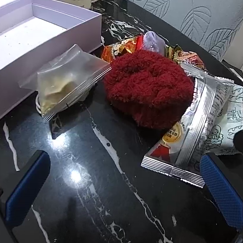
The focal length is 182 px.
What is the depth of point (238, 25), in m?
0.332
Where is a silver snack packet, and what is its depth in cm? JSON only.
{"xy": [195, 130], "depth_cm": 15.2}
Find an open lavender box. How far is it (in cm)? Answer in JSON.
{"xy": [21, 41], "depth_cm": 29.2}
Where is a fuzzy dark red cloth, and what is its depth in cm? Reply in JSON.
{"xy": [148, 88], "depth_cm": 16.0}
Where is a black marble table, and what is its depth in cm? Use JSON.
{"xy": [94, 165], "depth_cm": 16.8}
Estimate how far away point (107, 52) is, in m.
0.241
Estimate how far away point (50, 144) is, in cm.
17.7
